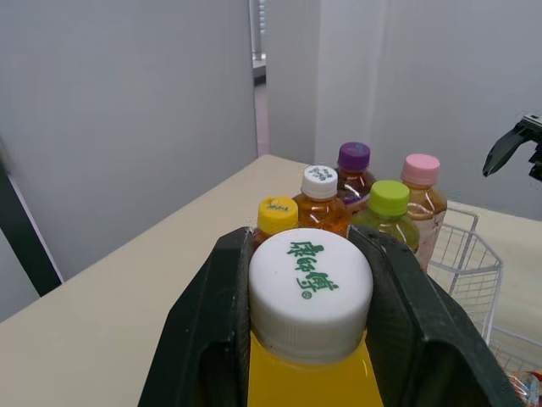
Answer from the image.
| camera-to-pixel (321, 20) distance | 822 mm |
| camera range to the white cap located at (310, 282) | 77 mm |
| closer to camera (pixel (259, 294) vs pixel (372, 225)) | Pixel (259, 294) |
